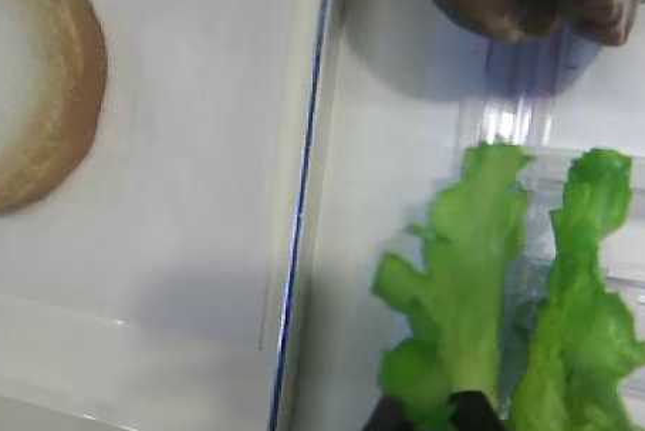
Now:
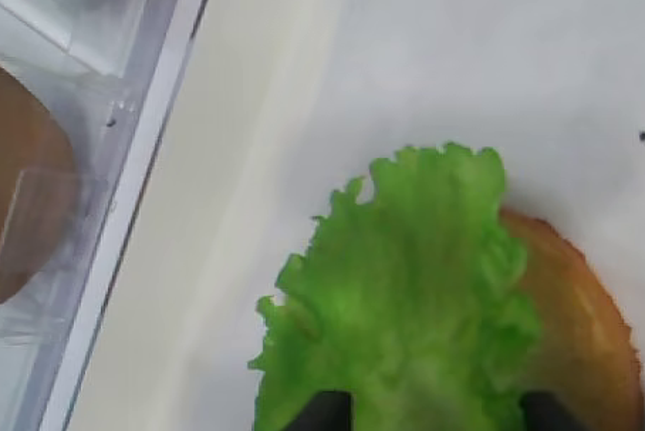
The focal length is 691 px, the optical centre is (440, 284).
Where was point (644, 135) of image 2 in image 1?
out of view
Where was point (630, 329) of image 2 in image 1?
out of view
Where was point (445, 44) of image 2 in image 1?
out of view
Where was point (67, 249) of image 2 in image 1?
out of view
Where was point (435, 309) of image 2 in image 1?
out of view
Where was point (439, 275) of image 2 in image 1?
out of view
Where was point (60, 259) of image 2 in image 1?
out of view
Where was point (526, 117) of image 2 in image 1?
out of view
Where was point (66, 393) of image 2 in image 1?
out of view
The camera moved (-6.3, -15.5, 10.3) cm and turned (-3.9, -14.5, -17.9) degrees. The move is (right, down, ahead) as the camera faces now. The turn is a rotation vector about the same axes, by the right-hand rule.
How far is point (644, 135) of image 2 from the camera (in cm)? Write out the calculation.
Same point in image 1: out of view, so can't triangulate
Depth by eye ~ 15.2 cm
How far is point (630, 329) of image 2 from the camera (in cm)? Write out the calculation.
Same point in image 1: out of view, so can't triangulate
Depth by eye ~ 15.3 cm
